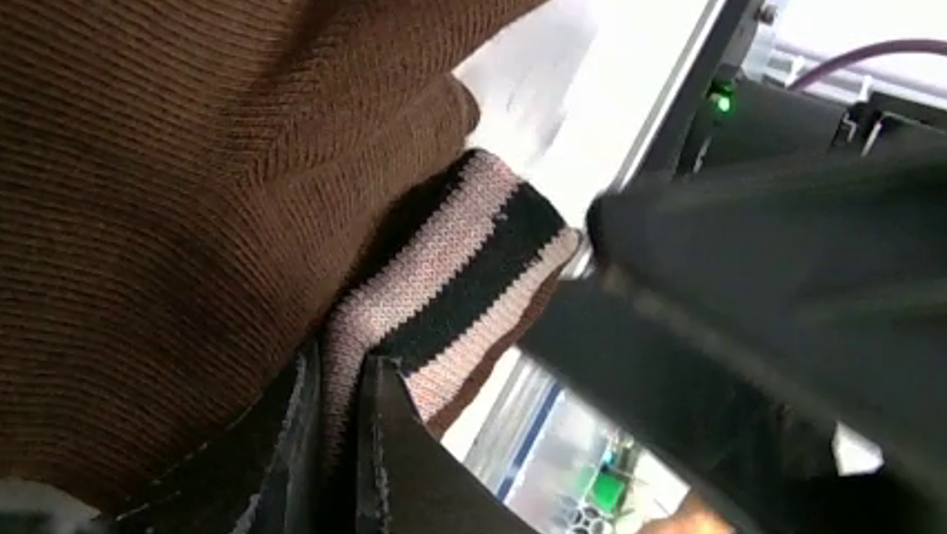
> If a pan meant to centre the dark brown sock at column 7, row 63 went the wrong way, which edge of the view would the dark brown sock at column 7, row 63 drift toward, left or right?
left
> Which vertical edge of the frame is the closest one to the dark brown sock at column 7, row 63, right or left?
left
